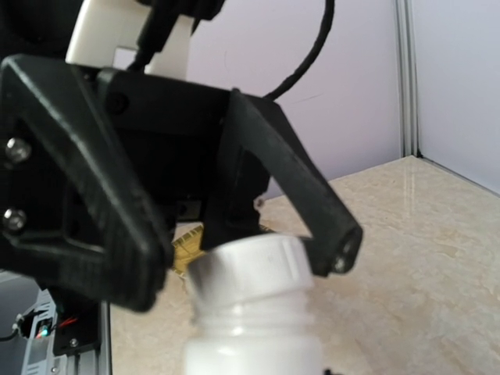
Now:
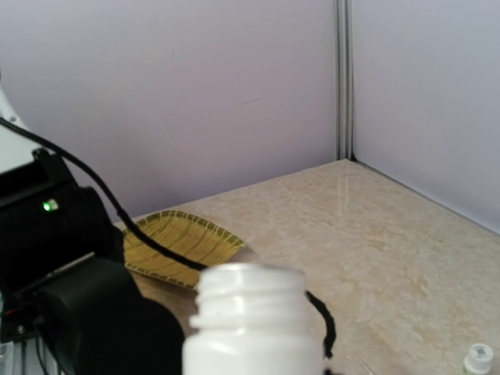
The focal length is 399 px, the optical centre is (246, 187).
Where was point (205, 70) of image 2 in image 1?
[260, 68]
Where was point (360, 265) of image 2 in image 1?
[431, 273]
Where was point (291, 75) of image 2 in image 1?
[351, 69]
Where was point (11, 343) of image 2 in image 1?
[64, 356]
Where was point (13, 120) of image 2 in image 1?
moved
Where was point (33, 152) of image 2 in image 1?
moved
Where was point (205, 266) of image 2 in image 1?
hidden
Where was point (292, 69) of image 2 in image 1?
[351, 63]
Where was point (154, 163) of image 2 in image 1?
hidden
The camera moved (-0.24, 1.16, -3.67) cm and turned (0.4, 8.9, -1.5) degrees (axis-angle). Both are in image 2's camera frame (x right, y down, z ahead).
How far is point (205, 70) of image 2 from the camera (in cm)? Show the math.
In image 1: (260, 68)
Lens distortion: small
Corrected for the turn = (260, 68) rotated by (-0.4, -8.9, 1.5) degrees = (201, 70)
Disparity in x = 201 − 205 = -4 px, too small to triangulate
Depth ≈ 80.9 cm
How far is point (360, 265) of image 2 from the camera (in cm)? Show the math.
In image 1: (431, 273)
Lens distortion: too large to triangulate
Depth ≈ 59.9 cm
